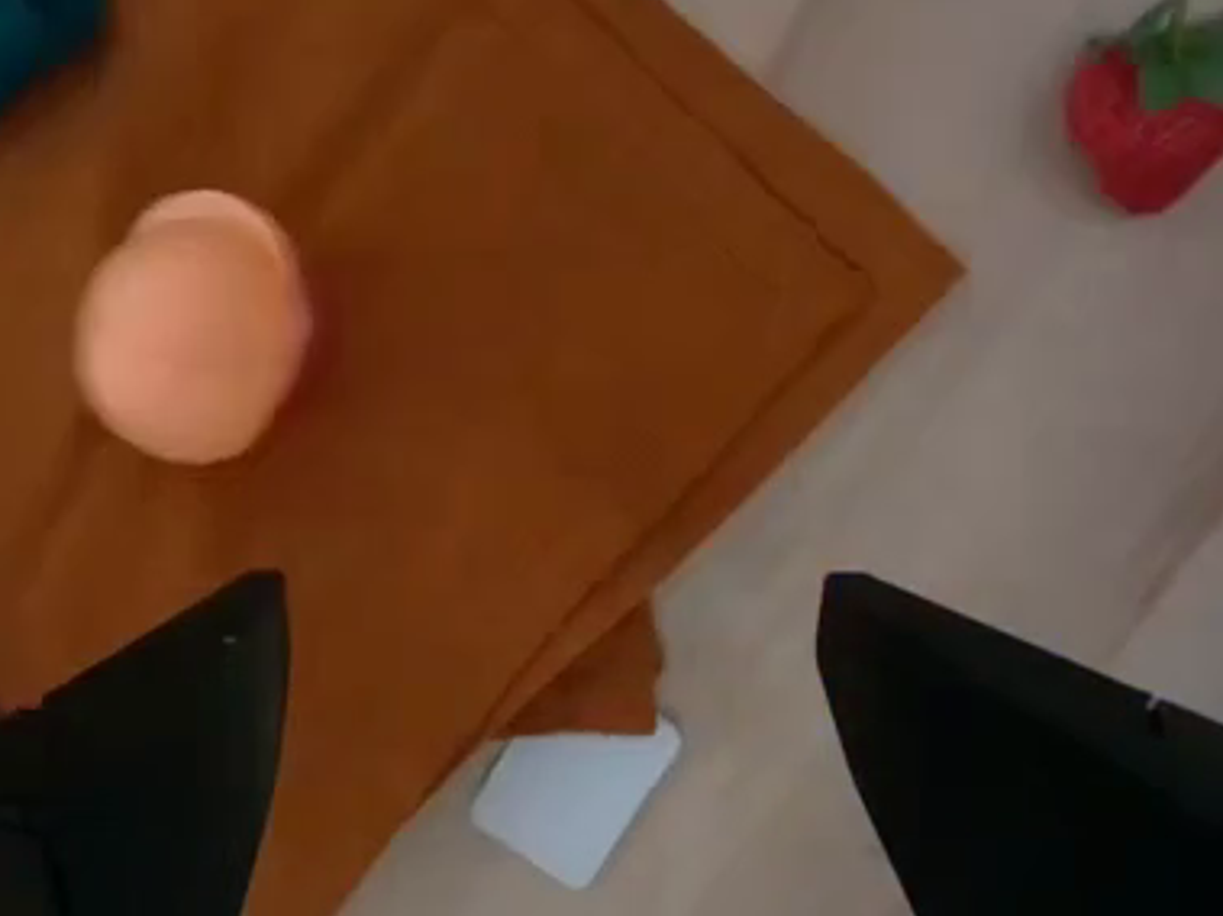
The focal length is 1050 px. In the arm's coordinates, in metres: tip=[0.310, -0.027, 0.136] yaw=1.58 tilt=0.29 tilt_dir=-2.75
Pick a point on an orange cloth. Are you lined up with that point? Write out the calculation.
Orange cloth: at (617, 272)
Where the gripper would land: (572, 485)
Gap right in the picture ≈ 0.010 m
Gap up in the picture ≈ 0.049 m
Picture right, in the arm's axes = (cos(yaw), sin(yaw)) = (cos(1.58), sin(1.58)) = (-0.009, 1.000)
Picture up, in the arm's axes = (-sin(yaw), cos(yaw)) = (-1.000, -0.009)
Move = gap right × picture right + gap up × picture up = 0.010 × (-0.009, 1.000) + 0.049 × (-1.000, -0.009) = (-0.049, 0.010) m
Target = tip + move = (0.310, -0.027) + (-0.049, 0.010) = (0.261, -0.017) m
Length of the move = √((-0.049)² + 0.010²) = 0.050 m
Lined up (within 0.02 m)? 0.050 ≥ 0.02, so no
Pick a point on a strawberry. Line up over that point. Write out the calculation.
Strawberry: at (1169, 88)
Where the gripper would land: (572, 485)
Gap right in the picture ≈ 0.113 m
Gap up in the picture ≈ 0.079 m
Picture right, in the arm's axes = (cos(yaw), sin(yaw)) = (cos(1.58), sin(1.58)) = (-0.009, 1.000)
Picture up, in the arm's axes = (-sin(yaw), cos(yaw)) = (-1.000, -0.009)
Move = gap right × picture right + gap up × picture up = 0.113 × (-0.009, 1.000) + 0.079 × (-1.000, -0.009) = (-0.080, 0.112) m
Target = tip + move = (0.310, -0.027) + (-0.080, 0.112) = (0.230, 0.085) m
Length of the move = √((-0.080)² + 0.112²) = 0.138 m
Lined up before moving (within 0.02 m)? 0.138 ≥ 0.02, so no
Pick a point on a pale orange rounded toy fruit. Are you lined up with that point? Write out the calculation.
Pale orange rounded toy fruit: at (192, 324)
Where the gripper would land: (572, 485)
Gap right in the picture ≈ -0.079 m
Gap up in the picture ≈ 0.037 m
Picture right, in the arm's axes = (cos(yaw), sin(yaw)) = (cos(1.58), sin(1.58)) = (-0.009, 1.000)
Picture up, in the arm's axes = (-sin(yaw), cos(yaw)) = (-1.000, -0.009)
Move = gap right × picture right + gap up × picture up = -0.079 × (-0.009, 1.000) + 0.037 × (-1.000, -0.009) = (-0.036, -0.079) m
Target = tip + move = (0.310, -0.027) + (-0.036, -0.079) = (0.274, -0.106) m
Length of the move = √((-0.036)² + (-0.079)²) = 0.087 m
Lined up (within 0.02 m)? 0.087 ≥ 0.02, so no
